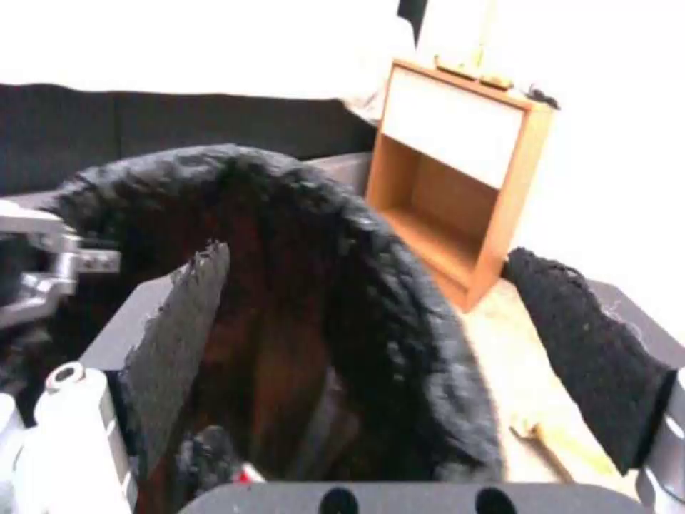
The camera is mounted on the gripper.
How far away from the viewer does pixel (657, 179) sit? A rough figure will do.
929 mm
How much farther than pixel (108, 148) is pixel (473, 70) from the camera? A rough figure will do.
318 mm
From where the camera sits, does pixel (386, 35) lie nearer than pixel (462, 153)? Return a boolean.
false
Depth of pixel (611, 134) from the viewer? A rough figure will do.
977 mm
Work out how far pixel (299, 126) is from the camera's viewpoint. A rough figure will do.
910 mm
